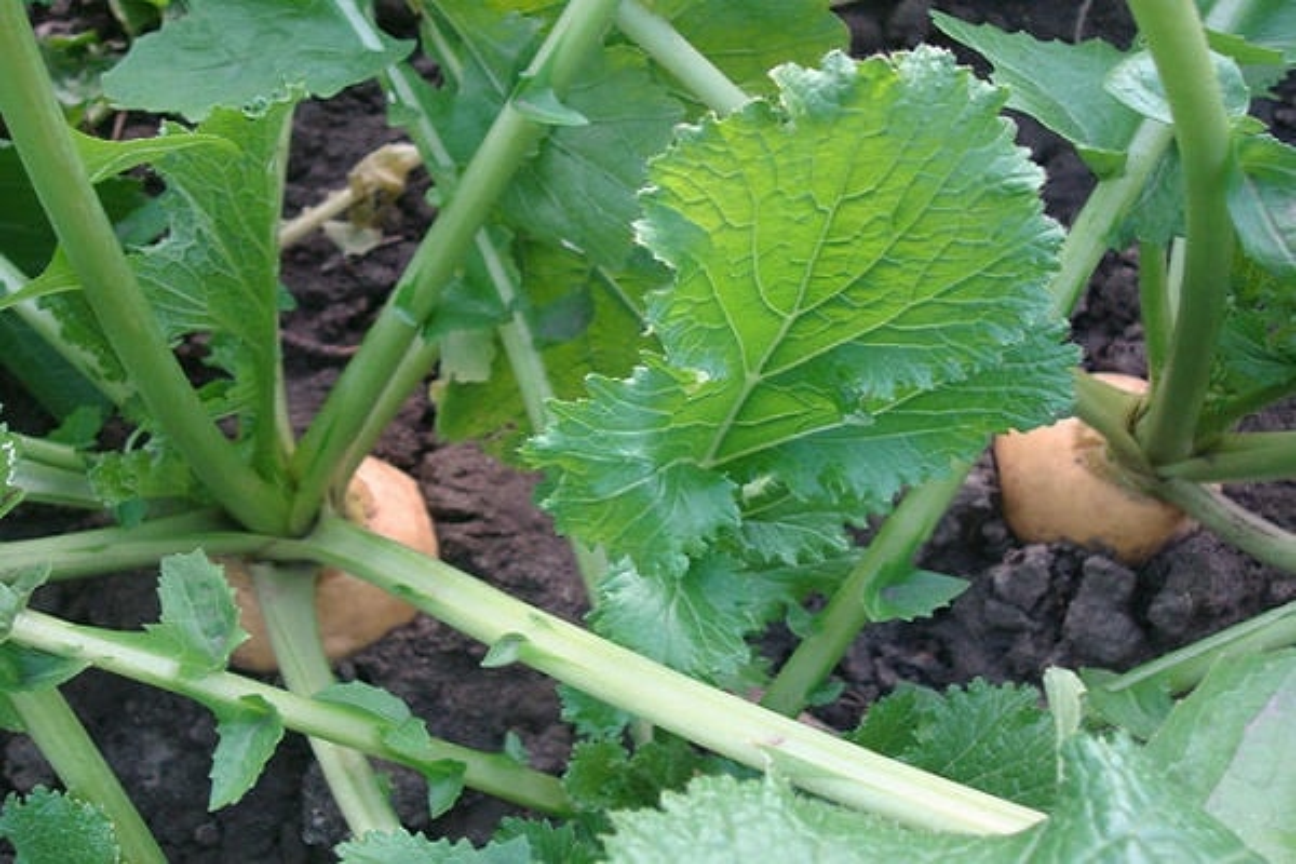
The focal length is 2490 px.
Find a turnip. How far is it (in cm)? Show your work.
Position in the image: (340, 588)
Opposite edges: (255, 670), (420, 493)
Size in pixels = √((420 − 255)² + (670 − 493)²) = 242 px
Actual size ≈ 9.9 cm
Depth = focal length × actual size ÷ size in pixels = 2490 × 9.9 ÷ 242 = 101.9 cm
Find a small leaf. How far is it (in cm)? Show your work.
Position in the image: (1057, 87)
Opposite edges: (934, 11), (1128, 141)
Size in pixels = √((1128 − 934)² + (141 − 11)²) = 234 px
Actual size ≈ 8.6 cm
Depth = focal length × actual size ÷ size in pixels = 2490 × 8.6 ÷ 234 = 91.5 cm
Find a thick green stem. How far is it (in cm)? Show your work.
Position in the image: (662, 692)
Opposite edges: (292, 543), (1018, 828)
Size in pixels = √((1018 − 292)² + (828 − 543)²) = 780 px
Actual size ≈ 23.4 cm
Depth = focal length × actual size ÷ size in pixels = 2490 × 23.4 ÷ 780 = 74.7 cm
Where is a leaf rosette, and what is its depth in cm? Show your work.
Position in the image: (817, 325)
Opposite edges: (605, 614), (1003, 91)
Size in pixels = √((1003 − 605)² + (614 − 91)²) = 657 px
Actual size ≈ 20.0 cm
Depth = focal length × actual size ÷ size in pixels = 2490 × 20.0 ÷ 657 = 75.8 cm
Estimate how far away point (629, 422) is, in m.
0.77
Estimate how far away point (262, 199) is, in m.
0.86
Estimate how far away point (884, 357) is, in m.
0.77
